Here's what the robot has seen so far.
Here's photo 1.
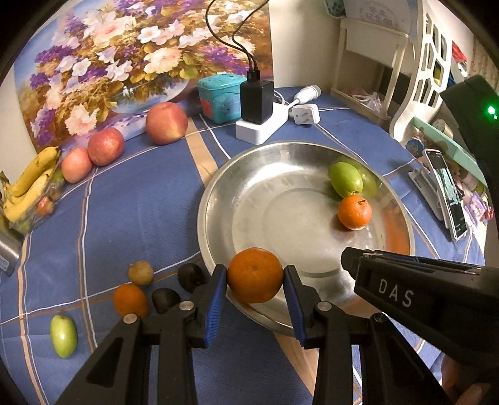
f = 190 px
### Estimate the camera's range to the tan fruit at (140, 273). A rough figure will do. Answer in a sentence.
The camera is 0.15m from the tan fruit at (140, 273).

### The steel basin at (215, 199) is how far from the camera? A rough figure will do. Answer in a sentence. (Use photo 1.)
The camera is 0.19m from the steel basin at (215, 199).

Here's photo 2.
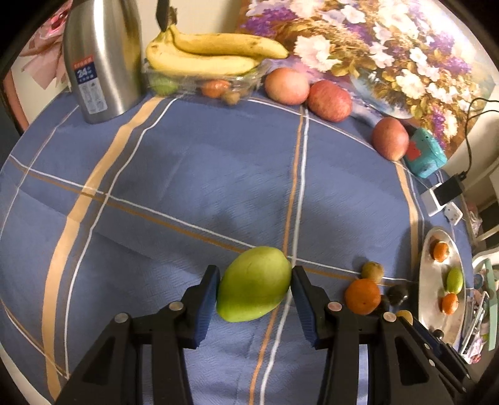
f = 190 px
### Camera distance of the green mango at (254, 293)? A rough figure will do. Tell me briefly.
0.10m or so.

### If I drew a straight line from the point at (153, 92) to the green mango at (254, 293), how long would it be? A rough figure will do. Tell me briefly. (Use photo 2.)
About 0.32m apart.

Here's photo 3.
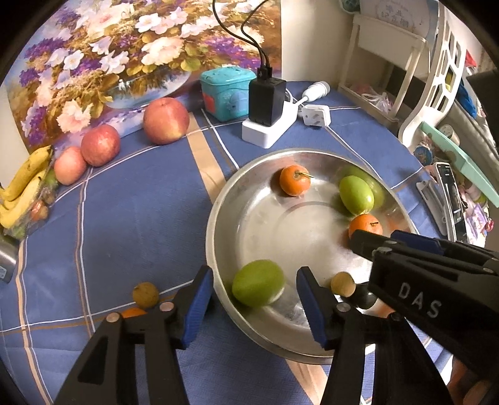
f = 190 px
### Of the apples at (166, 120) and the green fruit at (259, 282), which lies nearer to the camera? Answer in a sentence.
It looks like the green fruit is nearer.

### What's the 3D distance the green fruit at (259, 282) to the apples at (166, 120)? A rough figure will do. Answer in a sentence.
I get 0.25m.

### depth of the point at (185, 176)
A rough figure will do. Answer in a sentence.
It's roughly 0.23m from the lens.

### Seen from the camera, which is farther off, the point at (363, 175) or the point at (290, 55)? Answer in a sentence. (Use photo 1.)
That's the point at (290, 55).

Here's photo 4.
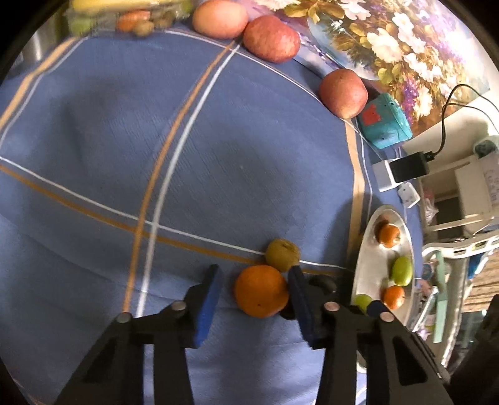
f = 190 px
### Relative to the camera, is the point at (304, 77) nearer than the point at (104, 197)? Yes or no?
no

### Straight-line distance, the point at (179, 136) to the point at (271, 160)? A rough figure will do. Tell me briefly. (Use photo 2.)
Close to 0.12m.

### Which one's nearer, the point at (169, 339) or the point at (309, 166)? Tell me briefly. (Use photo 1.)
The point at (169, 339).

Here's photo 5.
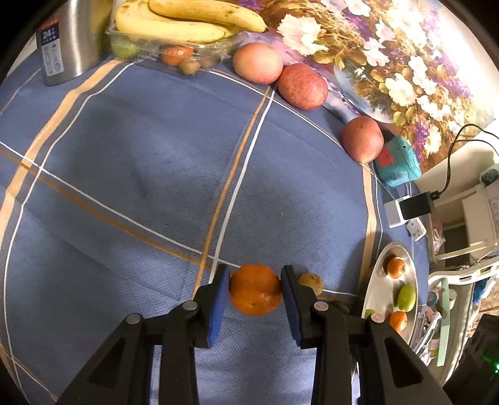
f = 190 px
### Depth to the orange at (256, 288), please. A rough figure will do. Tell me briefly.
Depth: 0.11m.

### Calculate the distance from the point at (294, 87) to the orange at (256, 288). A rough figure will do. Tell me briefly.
Best guess: 0.26m.

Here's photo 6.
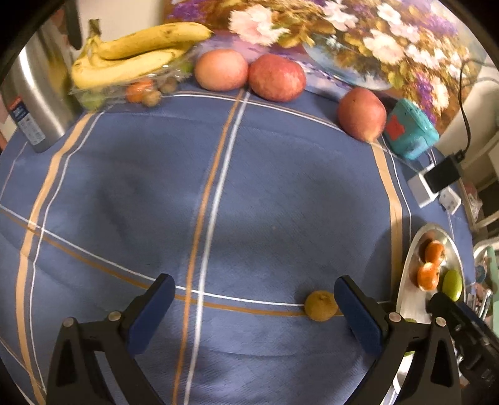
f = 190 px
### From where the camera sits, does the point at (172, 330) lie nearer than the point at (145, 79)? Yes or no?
yes

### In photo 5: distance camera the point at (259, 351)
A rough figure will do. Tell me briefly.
About 0.15m.

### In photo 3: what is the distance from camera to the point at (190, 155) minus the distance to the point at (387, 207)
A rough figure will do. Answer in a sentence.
The point at (190, 155) is 0.05m farther back.

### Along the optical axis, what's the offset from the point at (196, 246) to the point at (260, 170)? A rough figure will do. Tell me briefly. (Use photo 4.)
About 0.03m.

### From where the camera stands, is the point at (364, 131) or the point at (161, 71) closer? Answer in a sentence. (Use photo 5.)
Pretty sure it's the point at (161, 71).

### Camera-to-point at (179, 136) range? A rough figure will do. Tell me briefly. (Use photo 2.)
Roughly 0.21m from the viewpoint.

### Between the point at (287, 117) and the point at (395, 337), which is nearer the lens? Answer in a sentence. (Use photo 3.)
The closer one is the point at (395, 337).

